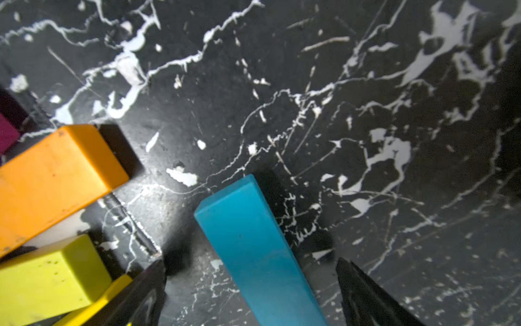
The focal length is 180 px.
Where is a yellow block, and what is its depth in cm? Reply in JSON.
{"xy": [47, 278], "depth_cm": 8.2}
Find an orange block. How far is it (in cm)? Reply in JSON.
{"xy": [56, 180], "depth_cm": 7.4}
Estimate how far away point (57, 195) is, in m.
0.07
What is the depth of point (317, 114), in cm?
8.5
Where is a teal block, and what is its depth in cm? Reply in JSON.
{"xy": [253, 248], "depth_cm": 8.1}
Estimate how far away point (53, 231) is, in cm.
9.2
